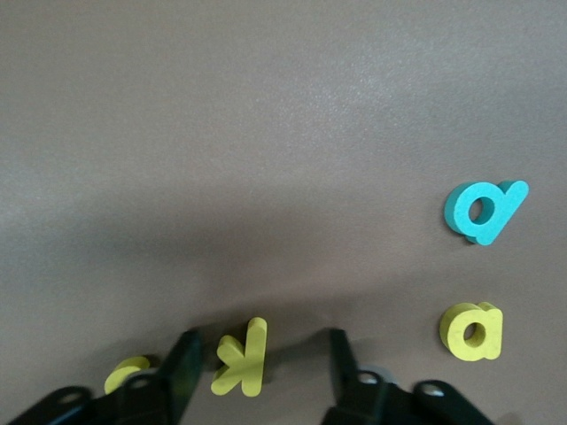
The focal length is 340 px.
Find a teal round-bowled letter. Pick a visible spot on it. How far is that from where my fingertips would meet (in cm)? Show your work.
Where the fingertips would meet: pixel (264, 346), depth ≈ 16.4 cm
Teal round-bowled letter: pixel (483, 211), depth ≈ 14.8 cm
Forward = object depth - fingertip depth = 14.8 - 16.4 = -1.6 cm
Right of the fingertips ≈ 9.6 cm
Down from the fingertips ≈ -6.4 cm
Total distance = √(forward² + right² + down²) = √((-1.6)² + 9.6² + (-6.4)²) = 11.6 cm
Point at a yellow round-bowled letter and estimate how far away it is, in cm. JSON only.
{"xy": [471, 330], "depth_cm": 15.7}
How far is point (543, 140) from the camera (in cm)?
14.6
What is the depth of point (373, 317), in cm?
15.3
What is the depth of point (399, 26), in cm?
13.7
